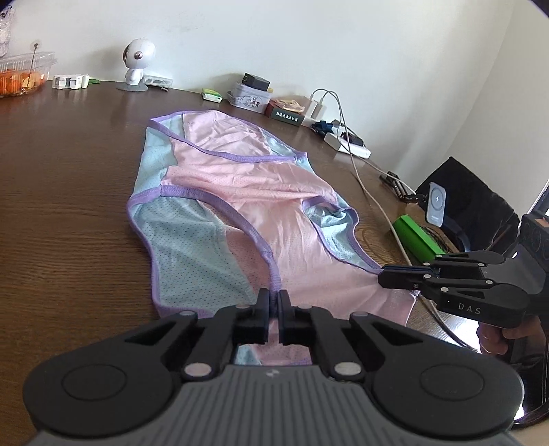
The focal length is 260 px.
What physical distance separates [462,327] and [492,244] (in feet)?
2.26

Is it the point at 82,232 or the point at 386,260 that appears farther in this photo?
the point at 386,260

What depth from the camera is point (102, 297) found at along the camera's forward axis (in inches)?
5.58

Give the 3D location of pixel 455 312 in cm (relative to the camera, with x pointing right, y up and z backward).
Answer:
(14.0, -6.1, -15.6)

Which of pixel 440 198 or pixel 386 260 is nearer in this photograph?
pixel 386 260

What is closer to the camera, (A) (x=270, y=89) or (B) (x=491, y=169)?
(A) (x=270, y=89)

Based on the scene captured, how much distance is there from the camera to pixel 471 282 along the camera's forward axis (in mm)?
169

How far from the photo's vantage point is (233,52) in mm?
574

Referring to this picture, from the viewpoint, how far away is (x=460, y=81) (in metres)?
0.82

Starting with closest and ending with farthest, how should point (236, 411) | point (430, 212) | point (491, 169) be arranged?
point (236, 411), point (430, 212), point (491, 169)

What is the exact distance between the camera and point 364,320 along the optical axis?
8.7cm

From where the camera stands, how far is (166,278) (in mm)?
173

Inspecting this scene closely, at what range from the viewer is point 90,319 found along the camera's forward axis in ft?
0.42

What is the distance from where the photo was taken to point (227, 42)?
0.55 metres

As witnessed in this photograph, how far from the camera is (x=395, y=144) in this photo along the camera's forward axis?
992 mm

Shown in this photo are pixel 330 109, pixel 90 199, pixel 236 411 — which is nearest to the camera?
pixel 236 411

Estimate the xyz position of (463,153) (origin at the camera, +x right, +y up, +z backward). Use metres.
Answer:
(0.988, 0.416, -1.036)

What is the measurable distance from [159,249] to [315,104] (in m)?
0.69

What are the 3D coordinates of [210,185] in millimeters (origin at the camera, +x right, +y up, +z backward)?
(-69, 52, -269)

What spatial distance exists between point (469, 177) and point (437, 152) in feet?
1.21

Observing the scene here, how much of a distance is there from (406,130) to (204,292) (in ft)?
3.66

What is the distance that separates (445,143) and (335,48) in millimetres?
851

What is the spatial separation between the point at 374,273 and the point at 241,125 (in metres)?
0.40
